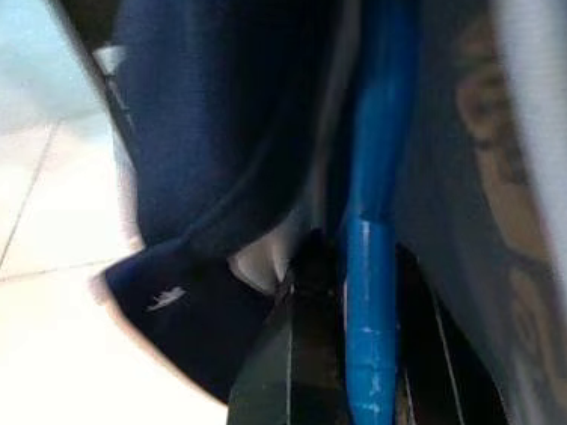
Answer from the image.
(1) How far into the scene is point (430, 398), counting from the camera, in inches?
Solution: 2.7
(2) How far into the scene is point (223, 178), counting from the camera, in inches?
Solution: 3.3
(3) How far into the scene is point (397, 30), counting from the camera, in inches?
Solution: 2.7
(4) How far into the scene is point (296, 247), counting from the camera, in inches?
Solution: 3.7
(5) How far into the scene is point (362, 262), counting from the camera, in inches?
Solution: 3.0
